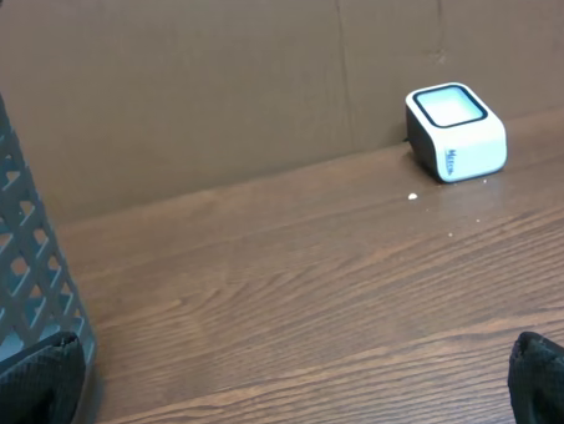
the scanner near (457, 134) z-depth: 47.3 centimeters
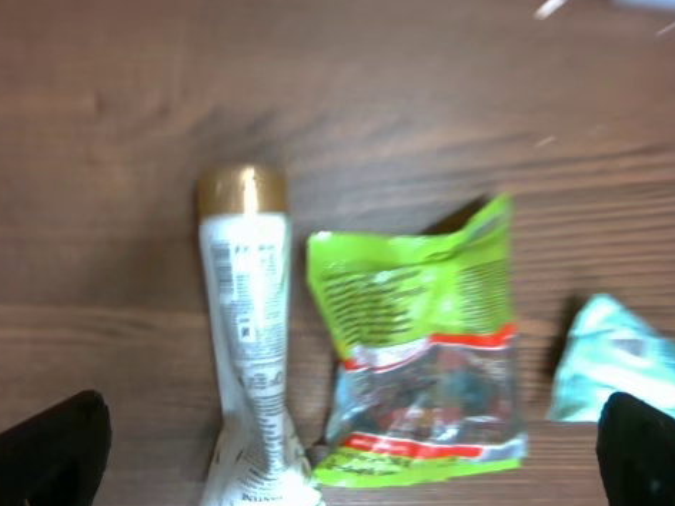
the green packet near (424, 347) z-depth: 25.7 centimeters
